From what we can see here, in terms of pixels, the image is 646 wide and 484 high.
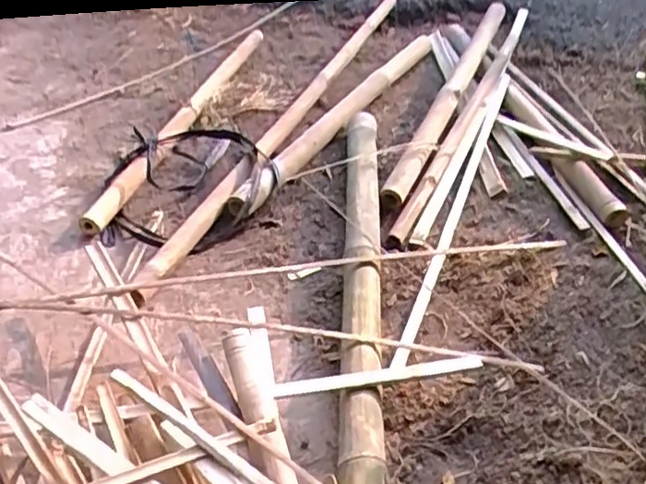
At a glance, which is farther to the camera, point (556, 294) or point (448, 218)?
point (448, 218)

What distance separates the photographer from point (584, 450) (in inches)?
34.50

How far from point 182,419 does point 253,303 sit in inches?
13.88

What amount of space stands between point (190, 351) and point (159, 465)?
223mm

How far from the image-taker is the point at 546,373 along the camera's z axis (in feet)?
3.226

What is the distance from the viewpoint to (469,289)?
1.153 metres

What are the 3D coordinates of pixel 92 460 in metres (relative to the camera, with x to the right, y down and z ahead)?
(-0.276, 0.262, 0.786)

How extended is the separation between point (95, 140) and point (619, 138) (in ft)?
4.132

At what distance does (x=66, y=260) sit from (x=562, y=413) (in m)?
0.876

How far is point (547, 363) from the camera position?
99.8 centimetres

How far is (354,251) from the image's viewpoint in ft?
3.673

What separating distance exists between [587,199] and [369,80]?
67.8 cm

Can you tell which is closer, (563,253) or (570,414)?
(570,414)

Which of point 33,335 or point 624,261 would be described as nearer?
point 33,335

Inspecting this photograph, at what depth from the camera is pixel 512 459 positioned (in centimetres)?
88.0

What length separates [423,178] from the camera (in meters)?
1.365

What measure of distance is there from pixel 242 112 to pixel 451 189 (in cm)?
55.3

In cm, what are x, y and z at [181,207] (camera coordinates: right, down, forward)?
(-28.0, -6.8, 129.5)

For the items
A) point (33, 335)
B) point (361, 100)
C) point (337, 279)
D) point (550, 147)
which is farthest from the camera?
point (361, 100)

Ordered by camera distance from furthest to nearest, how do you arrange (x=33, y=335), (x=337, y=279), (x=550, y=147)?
(x=550, y=147) > (x=337, y=279) > (x=33, y=335)

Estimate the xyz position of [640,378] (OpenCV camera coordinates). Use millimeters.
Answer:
(460, 197, 948)

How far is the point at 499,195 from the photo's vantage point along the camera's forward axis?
136.0cm

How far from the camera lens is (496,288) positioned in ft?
3.779
